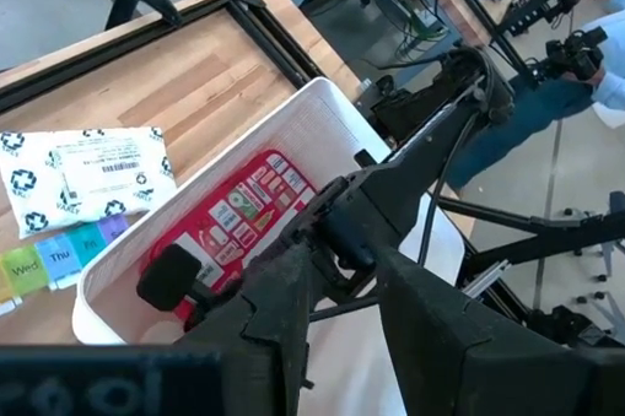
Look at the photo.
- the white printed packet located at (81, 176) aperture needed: 0.11 m
